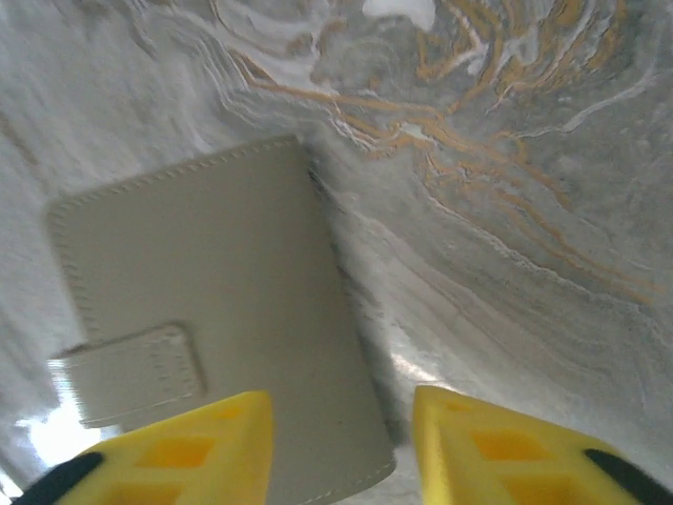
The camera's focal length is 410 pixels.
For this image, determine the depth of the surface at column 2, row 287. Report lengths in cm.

22.7

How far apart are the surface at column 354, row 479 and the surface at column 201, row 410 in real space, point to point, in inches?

2.5

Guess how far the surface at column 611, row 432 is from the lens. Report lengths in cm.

10.3

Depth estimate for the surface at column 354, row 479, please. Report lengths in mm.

121

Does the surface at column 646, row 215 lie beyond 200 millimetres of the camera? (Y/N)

N

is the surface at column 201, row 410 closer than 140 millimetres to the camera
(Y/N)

Y

